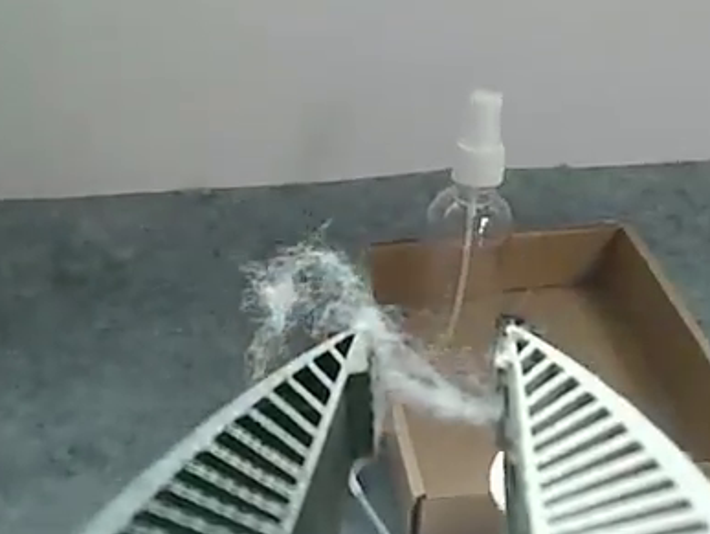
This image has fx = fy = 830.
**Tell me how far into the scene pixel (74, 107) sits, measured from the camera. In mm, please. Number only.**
496

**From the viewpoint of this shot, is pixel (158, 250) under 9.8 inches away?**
nope

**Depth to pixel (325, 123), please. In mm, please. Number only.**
520

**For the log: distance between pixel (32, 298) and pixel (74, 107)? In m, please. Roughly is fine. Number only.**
0.12

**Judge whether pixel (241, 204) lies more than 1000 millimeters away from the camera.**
nope

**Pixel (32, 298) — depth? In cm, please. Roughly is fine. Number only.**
45

